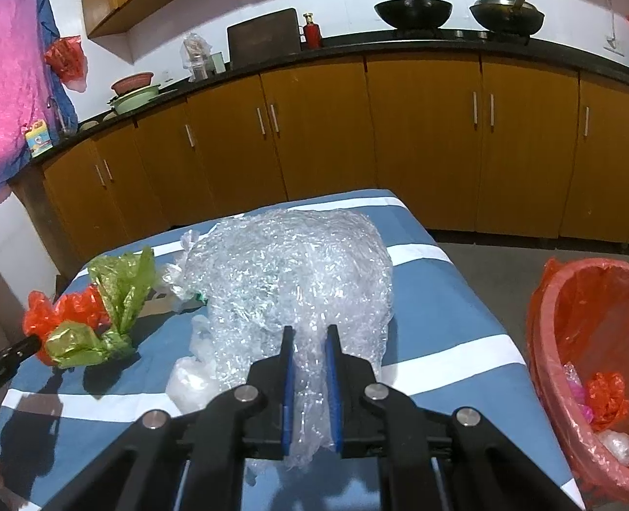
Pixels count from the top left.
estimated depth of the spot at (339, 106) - 92.8 centimeters
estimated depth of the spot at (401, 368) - 19.5 centimeters
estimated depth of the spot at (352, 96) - 89.3 centimeters
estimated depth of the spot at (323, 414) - 10.7 centimeters
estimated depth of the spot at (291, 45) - 124.8 centimeters
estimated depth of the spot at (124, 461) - 4.7 centimeters
